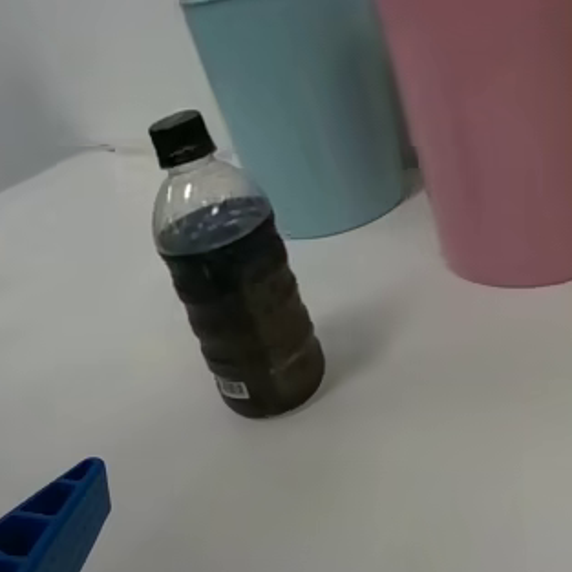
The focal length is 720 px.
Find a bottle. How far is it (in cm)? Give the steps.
Pixel: (236, 275)
Edges: (169, 118), (287, 411)
Size in pixels = √((287 − 169)² + (411 − 118)²) = 316 px
True size ≈ 18.3 cm
Distance = focal length × true size ÷ size in pixels = 720 × 18.3 ÷ 316 = 41.7 cm
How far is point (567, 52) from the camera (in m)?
0.417
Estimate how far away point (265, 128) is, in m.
0.600
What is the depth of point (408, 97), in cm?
47.2
